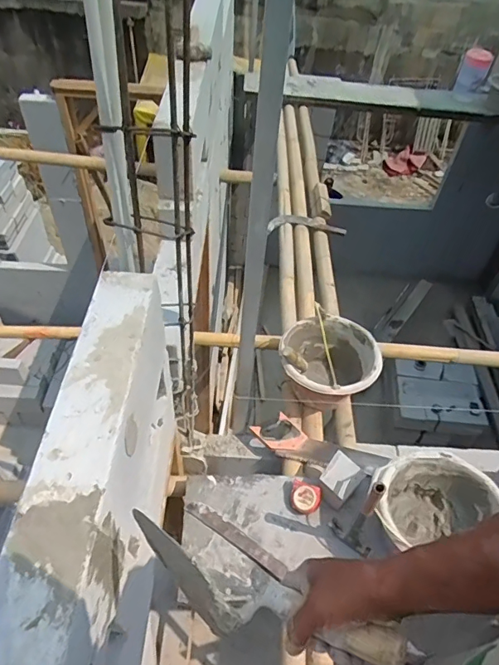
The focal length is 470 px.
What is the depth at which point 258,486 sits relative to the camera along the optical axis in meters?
1.279

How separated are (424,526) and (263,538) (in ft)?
1.348

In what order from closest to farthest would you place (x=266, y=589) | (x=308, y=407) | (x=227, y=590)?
(x=266, y=589), (x=227, y=590), (x=308, y=407)

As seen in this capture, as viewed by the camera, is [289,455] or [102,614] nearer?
[102,614]

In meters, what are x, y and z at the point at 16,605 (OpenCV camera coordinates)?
(-0.245, 0.288, 0.497)

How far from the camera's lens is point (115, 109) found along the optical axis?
69.0cm

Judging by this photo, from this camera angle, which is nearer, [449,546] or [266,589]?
[449,546]

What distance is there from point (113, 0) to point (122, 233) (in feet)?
1.160

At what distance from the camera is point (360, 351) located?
4.882 feet

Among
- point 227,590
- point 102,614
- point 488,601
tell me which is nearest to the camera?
point 488,601

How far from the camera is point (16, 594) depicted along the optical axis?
50.4cm

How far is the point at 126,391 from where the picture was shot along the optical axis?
0.676 meters

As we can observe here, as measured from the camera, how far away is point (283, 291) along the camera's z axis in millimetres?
1975

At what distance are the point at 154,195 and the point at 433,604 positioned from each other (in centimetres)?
123.8

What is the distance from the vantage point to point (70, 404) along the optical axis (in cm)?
66.3

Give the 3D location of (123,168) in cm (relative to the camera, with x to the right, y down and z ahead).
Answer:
(-20.1, -26.2, 75.5)

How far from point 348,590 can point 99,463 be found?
1.119 ft

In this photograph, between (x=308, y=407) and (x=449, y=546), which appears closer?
(x=449, y=546)

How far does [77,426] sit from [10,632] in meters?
0.238

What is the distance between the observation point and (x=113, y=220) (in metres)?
0.812

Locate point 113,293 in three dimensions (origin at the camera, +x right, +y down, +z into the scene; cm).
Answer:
(-23.2, -6.6, 80.6)

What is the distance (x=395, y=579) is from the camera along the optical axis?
40.0 cm

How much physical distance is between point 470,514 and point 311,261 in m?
1.216
